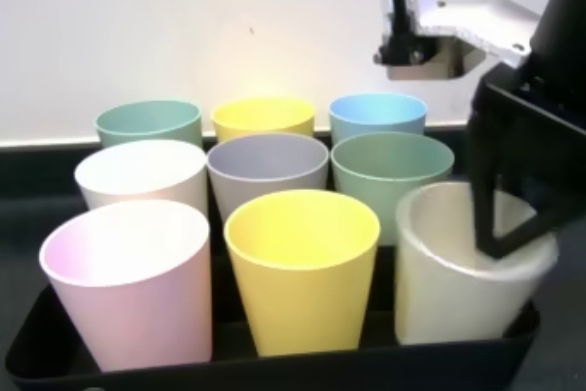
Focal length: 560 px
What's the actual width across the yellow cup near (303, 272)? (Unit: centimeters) 6.4 centimeters, roughly.
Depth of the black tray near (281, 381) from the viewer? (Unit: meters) Estimated at 0.270 meters.
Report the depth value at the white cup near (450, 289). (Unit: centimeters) The depth is 26.1 centimeters.
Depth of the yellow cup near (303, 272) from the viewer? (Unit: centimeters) About 24.2 centimeters.
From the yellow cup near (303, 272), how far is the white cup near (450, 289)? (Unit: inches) I get 2.8 inches.
